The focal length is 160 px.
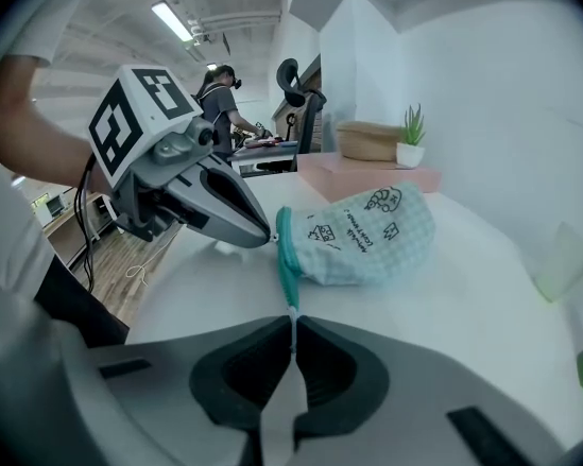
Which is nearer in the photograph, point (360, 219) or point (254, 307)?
point (254, 307)

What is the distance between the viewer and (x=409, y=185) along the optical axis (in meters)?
0.14

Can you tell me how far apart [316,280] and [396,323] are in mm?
77

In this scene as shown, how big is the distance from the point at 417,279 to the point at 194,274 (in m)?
0.24

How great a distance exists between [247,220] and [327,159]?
0.945 feet

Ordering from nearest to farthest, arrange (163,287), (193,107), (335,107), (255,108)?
1. (193,107)
2. (163,287)
3. (335,107)
4. (255,108)

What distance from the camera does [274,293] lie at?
14.1 centimetres

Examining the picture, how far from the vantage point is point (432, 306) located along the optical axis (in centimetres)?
10.8

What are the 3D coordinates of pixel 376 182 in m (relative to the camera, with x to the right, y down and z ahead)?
(0.161, -0.099, 0.277)

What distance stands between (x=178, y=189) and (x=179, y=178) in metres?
0.01

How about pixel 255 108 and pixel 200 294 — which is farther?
pixel 255 108

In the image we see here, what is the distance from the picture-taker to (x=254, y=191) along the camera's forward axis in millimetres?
373

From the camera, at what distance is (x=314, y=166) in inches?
12.94

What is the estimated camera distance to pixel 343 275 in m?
0.14

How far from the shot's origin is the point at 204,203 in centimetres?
12.3

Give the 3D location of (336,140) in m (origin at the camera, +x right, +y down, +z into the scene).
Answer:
(0.211, -0.449, 0.701)

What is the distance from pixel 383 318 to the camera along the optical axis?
0.357 feet

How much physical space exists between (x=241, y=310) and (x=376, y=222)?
0.525 ft

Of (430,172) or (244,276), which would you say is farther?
(430,172)

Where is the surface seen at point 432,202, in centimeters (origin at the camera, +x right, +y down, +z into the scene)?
(31.6, -7.2, 28.5)

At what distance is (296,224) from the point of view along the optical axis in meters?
0.19

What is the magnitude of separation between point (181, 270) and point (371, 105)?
2.399ft

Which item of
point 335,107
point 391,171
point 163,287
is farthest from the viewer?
point 335,107
